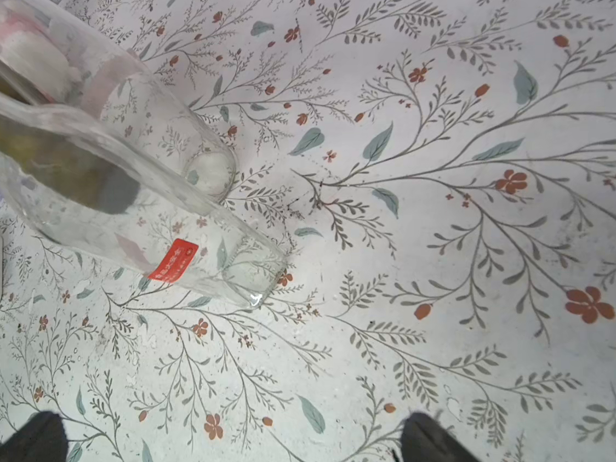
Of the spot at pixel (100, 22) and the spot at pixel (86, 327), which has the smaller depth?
The spot at pixel (86, 327).
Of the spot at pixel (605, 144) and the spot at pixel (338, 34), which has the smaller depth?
The spot at pixel (605, 144).
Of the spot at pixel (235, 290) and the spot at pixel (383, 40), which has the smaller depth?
The spot at pixel (235, 290).
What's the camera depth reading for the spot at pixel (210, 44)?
17.3 in.
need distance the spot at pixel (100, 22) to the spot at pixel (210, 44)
12.4 in.
